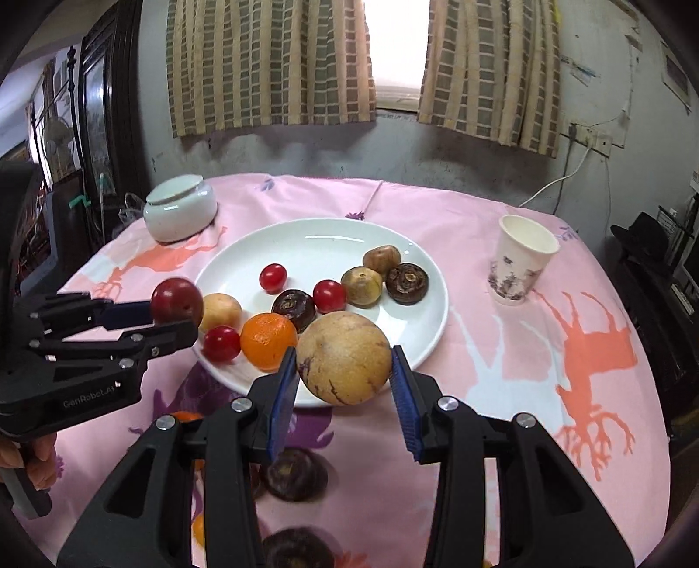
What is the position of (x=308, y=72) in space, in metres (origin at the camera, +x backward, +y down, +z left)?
(-0.659, -0.685, 0.123)

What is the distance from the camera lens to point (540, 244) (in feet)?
0.776

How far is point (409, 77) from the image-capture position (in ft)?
2.281

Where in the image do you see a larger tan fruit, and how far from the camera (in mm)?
(344, 358), 106 mm

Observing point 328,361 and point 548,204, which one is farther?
point 548,204

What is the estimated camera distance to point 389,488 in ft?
0.463

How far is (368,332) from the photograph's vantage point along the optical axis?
0.115 meters

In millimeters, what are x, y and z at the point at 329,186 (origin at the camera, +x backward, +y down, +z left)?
(-489, -189, 32)

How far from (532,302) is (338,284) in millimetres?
227

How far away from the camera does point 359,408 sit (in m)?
0.189

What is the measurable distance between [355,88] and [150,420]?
950 mm

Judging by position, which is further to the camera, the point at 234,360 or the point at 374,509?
the point at 234,360

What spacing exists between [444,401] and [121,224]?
140.8 centimetres

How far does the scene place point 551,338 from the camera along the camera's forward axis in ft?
0.712

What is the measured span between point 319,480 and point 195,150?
1.383 meters

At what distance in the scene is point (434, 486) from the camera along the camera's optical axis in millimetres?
139

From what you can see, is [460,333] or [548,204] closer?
[460,333]

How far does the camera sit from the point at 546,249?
226 mm
